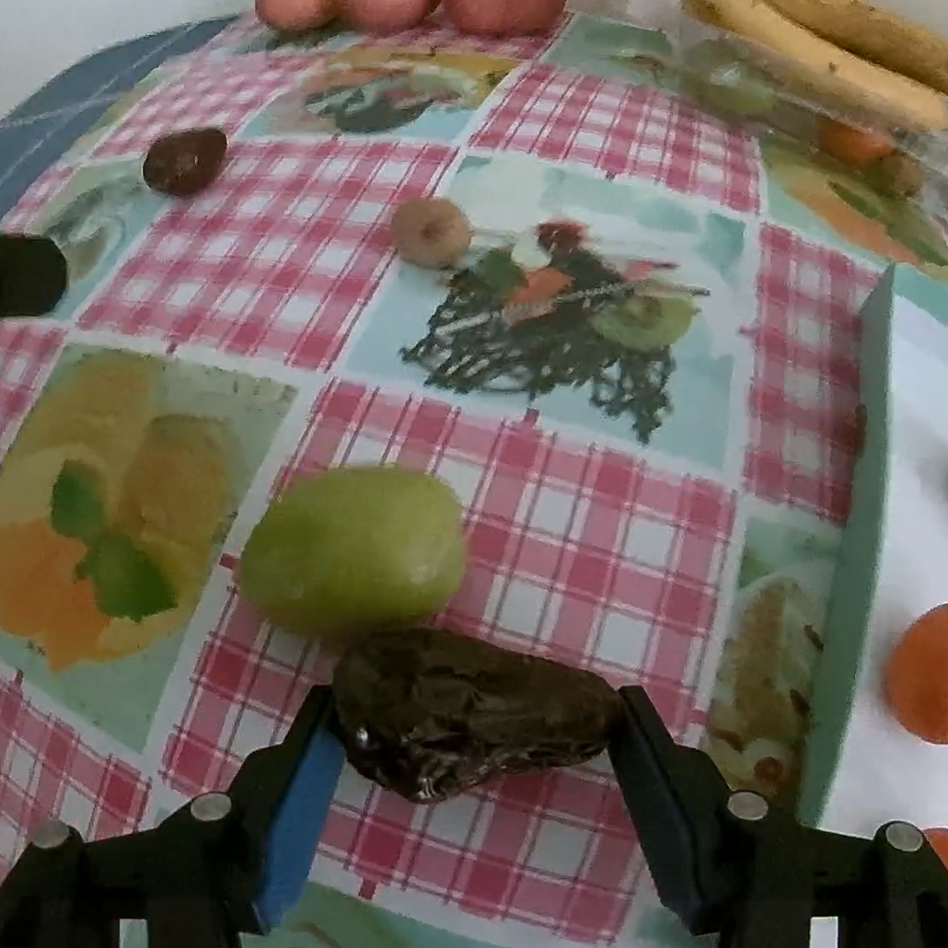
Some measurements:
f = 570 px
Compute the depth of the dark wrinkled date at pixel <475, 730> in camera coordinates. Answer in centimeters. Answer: It's roughly 9.9 centimeters from the lens.
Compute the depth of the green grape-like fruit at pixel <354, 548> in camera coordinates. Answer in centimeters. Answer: It's roughly 11.2 centimeters from the lens.
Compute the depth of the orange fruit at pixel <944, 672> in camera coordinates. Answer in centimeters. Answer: It's roughly 9.7 centimeters from the lens.
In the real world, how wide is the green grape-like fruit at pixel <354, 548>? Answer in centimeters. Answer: Approximately 3.6 centimeters.
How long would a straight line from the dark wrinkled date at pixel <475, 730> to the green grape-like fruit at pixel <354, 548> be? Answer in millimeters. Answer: I'd say 43 millimeters.
